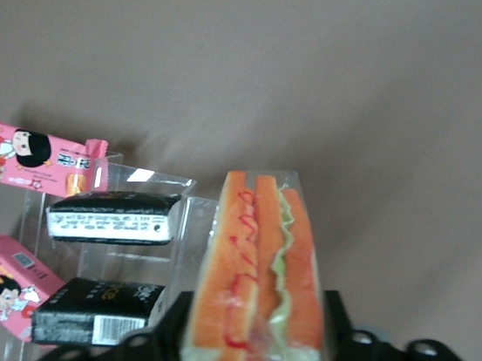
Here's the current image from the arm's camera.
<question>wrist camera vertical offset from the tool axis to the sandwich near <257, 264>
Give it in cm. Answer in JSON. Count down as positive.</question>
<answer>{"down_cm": -2}</answer>
